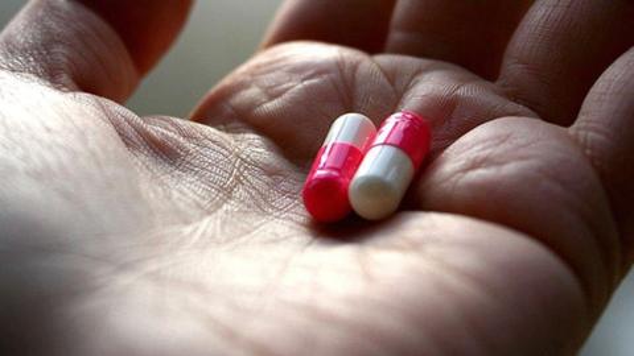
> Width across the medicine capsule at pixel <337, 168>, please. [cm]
Something like 0.6 centimeters.
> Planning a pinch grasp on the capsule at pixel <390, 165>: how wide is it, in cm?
I'd say 0.8 centimeters.
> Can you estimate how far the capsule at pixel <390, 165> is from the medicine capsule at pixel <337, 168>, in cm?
That's roughly 0.9 centimeters.
